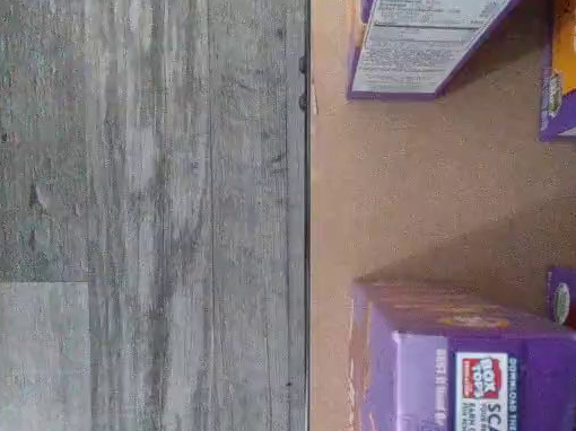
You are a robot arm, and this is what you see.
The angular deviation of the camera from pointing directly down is 3°.
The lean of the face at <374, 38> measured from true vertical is 0°.
